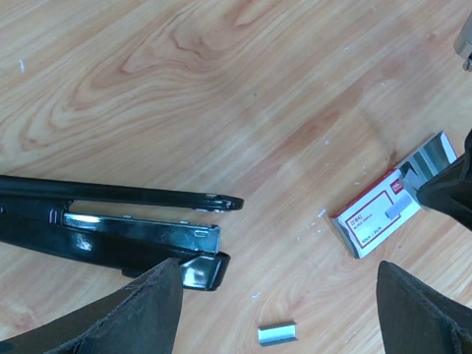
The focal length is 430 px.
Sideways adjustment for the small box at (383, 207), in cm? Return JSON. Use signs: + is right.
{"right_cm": 7.9}
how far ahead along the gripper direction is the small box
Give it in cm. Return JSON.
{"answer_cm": 13.4}
